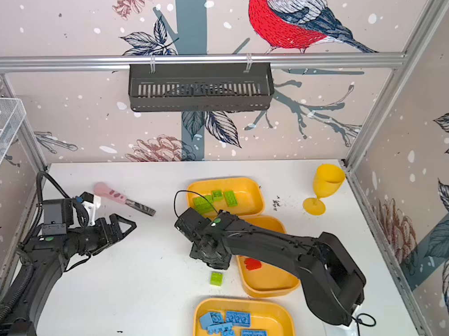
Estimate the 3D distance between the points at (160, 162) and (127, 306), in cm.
58.2
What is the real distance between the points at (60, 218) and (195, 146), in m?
0.69
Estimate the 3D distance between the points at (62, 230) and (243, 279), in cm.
48.7
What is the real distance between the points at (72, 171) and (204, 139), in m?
0.52
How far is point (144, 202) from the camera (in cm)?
112.9
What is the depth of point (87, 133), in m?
1.19
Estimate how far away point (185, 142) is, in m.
1.23
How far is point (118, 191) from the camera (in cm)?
115.4
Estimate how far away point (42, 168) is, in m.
1.27
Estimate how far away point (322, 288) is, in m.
0.51
